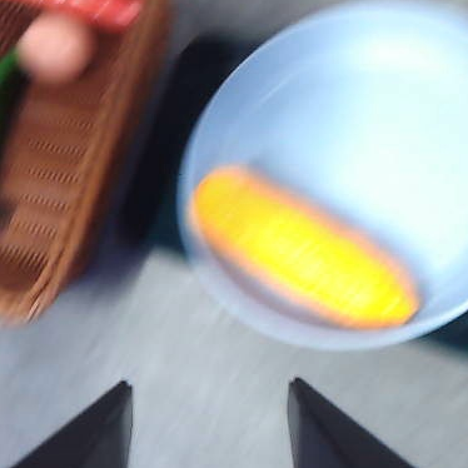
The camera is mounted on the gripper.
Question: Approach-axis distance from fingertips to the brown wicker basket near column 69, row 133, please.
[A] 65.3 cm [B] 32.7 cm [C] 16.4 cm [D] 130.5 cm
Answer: [B]

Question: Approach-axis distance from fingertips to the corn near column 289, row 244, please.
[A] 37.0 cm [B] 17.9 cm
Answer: [B]

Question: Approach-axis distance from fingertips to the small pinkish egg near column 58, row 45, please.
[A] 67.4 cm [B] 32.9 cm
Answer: [B]

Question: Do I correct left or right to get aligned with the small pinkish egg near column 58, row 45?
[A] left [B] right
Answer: [A]

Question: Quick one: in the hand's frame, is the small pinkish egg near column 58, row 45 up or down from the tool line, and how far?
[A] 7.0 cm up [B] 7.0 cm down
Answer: [A]

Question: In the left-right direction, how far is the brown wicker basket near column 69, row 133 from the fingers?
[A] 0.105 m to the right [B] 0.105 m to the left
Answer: [B]

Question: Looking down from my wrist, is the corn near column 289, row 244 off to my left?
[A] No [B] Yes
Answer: [A]

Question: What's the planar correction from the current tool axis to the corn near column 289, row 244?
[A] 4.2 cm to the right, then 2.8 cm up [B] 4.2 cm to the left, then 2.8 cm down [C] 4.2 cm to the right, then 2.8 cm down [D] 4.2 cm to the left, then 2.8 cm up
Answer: [C]

